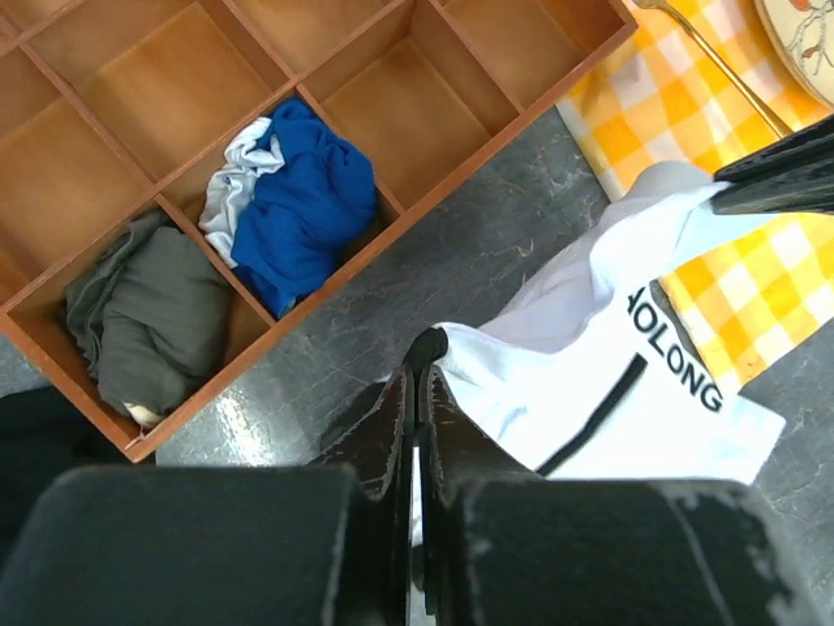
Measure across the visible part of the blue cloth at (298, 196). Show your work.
Actual span ≈ 8.2 cm
Edges: (236, 273), (345, 141)
Apparent span = √((345 - 236)² + (273 - 141)²) = 171 px
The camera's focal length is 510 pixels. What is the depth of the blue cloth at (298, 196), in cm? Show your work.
Distance from the camera = focal length × actual span / apparent span = 510 × 8.2 / 171 = 24.5 cm
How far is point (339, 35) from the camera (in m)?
0.29
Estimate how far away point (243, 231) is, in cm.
24.0
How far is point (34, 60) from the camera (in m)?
0.23
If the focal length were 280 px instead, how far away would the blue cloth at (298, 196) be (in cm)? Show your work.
Distance from the camera = focal length × actual span / apparent span = 280 × 8.2 / 171 = 13.4 cm
